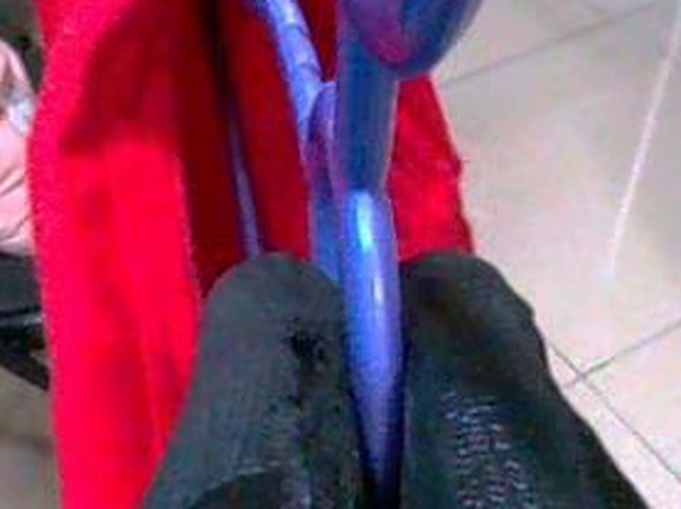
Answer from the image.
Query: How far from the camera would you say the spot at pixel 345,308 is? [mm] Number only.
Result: 80
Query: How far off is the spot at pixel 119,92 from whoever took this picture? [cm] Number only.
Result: 16.2
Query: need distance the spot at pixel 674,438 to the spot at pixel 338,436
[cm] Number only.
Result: 109.8
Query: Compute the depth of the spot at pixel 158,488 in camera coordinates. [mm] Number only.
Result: 67
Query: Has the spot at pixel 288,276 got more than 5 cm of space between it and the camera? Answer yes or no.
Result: Yes
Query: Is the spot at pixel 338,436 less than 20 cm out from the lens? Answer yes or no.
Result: Yes
